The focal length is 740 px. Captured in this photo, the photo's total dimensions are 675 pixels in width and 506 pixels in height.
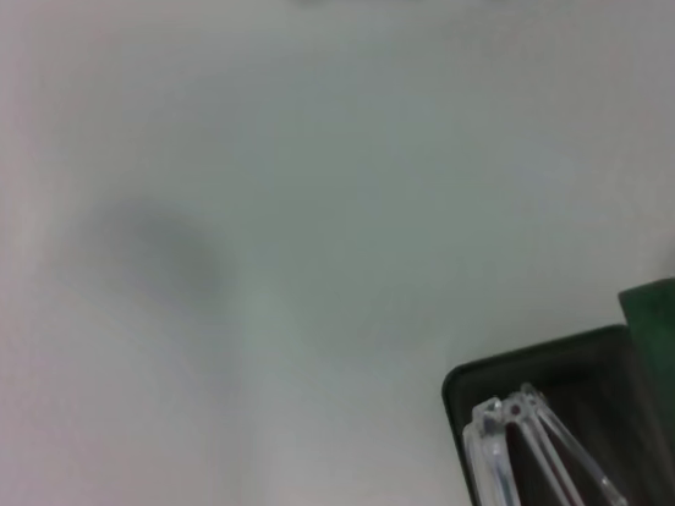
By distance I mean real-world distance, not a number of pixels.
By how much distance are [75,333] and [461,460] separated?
0.471 ft

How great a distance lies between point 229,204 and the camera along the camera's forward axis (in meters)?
0.275

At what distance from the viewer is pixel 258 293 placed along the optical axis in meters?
0.264

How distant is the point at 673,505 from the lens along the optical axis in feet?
0.708

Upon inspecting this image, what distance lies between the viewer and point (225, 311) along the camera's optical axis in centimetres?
26.5

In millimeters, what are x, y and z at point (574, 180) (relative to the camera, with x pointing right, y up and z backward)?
(81, 25, -253)

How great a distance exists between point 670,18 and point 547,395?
14.0 cm

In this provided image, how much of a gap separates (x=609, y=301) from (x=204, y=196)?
5.84 inches

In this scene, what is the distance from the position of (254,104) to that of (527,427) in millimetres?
154

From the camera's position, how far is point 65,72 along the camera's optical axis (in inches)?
11.97

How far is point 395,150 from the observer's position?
26.9 centimetres

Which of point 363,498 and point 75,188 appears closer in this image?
point 363,498

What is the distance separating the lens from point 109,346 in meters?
0.268

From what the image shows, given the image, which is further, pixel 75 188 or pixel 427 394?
pixel 75 188

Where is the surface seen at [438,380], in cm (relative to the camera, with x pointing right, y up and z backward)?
(3.4, -4.3, -24.5)

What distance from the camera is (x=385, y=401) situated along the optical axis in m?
0.246
